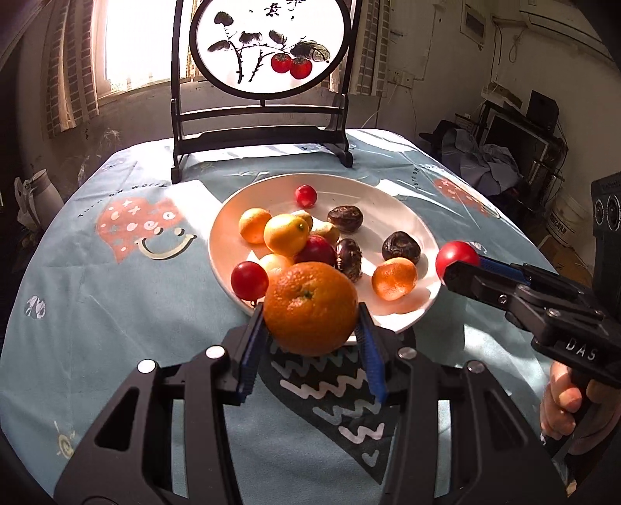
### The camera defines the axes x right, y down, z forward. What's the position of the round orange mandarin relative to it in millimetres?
[0, 26, 96]

